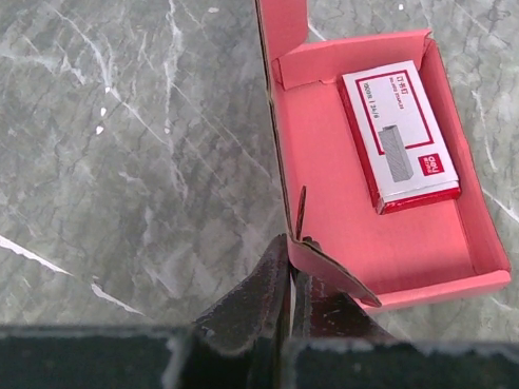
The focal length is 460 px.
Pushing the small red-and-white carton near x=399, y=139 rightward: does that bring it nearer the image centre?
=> No
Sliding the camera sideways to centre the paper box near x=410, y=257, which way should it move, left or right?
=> Right
